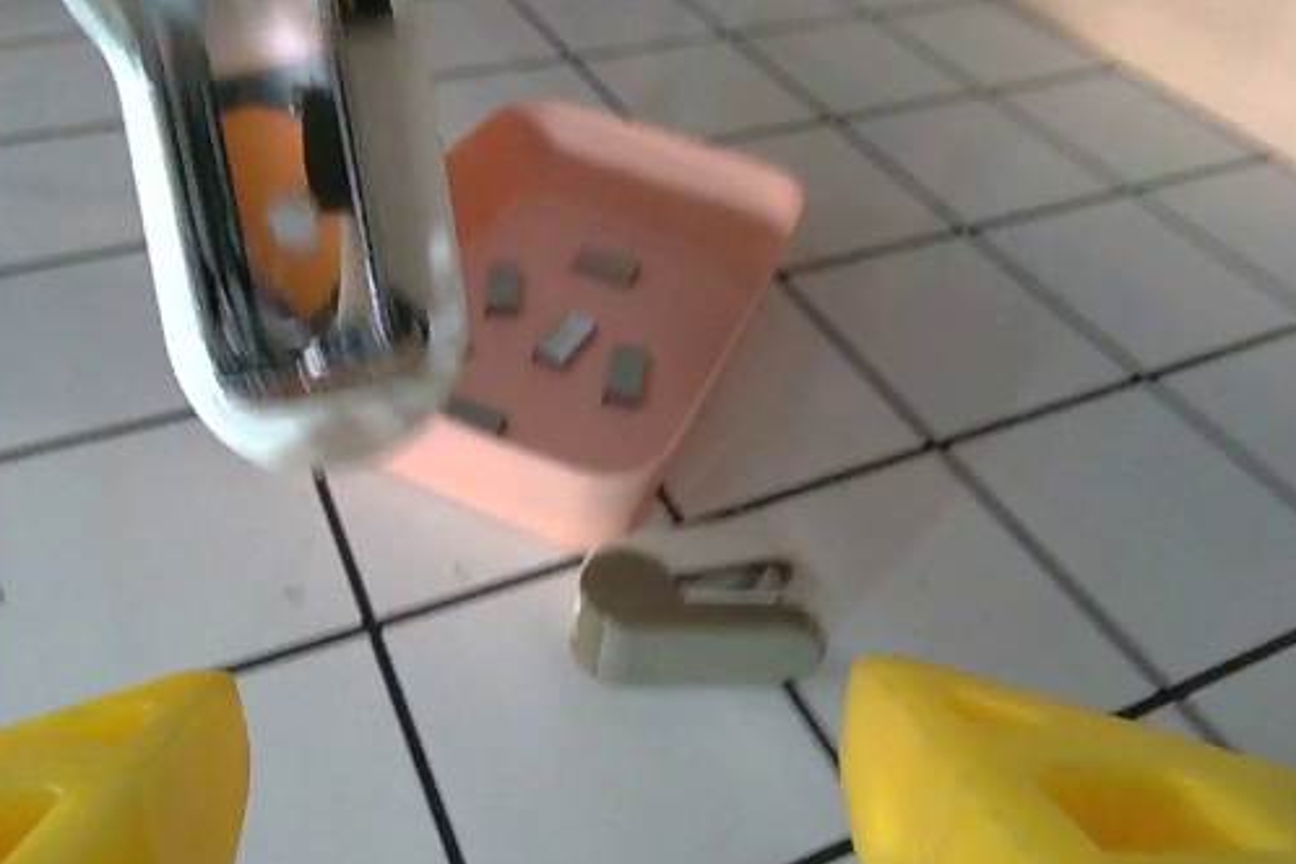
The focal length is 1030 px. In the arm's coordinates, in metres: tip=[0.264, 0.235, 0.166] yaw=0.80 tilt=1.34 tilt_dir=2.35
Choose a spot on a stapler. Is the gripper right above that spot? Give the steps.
Stapler: pixel (271, 97)
Going straight down, the gripper lands: below the image
Error right in the image ≈ -0.026 m
Error up in the image ≈ 0.032 m
Image right, in the arm's axes = (cos(yaw), sin(yaw)) = (cos(0.80), sin(0.80)) = (0.697, 0.717)
Image up, in the arm's axes = (-sin(yaw), cos(yaw)) = (-0.717, 0.697)
Move = error right * image right + error up * image up = -0.026 * (0.697, 0.717) + 0.032 * (-0.717, 0.697) = (-0.041, 0.004) m
Target = tip + move = (0.264, 0.235) + (-0.041, 0.004) = (0.223, 0.239) m
Distance to move = sqrt((-0.041)^2 + 0.004^2) = 0.041 m
Lined up (within 0.02 m)? 0.041 >= 0.02, so no
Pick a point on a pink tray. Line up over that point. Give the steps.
Pink tray: pixel (740, 201)
Going straight down, the gripper lands: below the image
Error right in the image ≈ 0.095 m
Error up in the image ≈ 0.297 m
Image right, in the arm's axes = (cos(yaw), sin(yaw)) = (cos(0.80), sin(0.80)) = (0.697, 0.717)
Image up, in the arm's axes = (-sin(yaw), cos(yaw)) = (-0.717, 0.697)
Move = error right * image right + error up * image up = 0.095 * (0.697, 0.717) + 0.297 * (-0.717, 0.697) = (-0.147, 0.275) m
Target = tip + move = (0.264, 0.235) + (-0.147, 0.275) = (0.117, 0.510) m
Distance to move = sqrt((-0.147)^2 + 0.275^2) = 0.312 m
Lined up already (within 0.02 m)? 0.312 >= 0.02, so no
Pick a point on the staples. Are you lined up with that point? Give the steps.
Staples: pixel (571, 331)
Going straight down, the gripper lands: below the image
Error right in the image ≈ 0.028 m
Error up in the image ≈ 0.242 m
Image right, in the arm's axes = (cos(yaw), sin(yaw)) = (cos(0.80), sin(0.80)) = (0.697, 0.717)
Image up, in the arm's axes = (-sin(yaw), cos(yaw)) = (-0.717, 0.697)
Move = error right * image right + error up * image up = 0.028 * (0.697, 0.717) + 0.242 * (-0.717, 0.697) = (-0.154, 0.189) m
Target = tip + move = (0.264, 0.235) + (-0.154, 0.189) = (0.110, 0.424) m
Distance to move = sqrt((-0.154)^2 + 0.189^2) = 0.244 m
Lined up (within 0.02 m)? 0.244 >= 0.02, so no
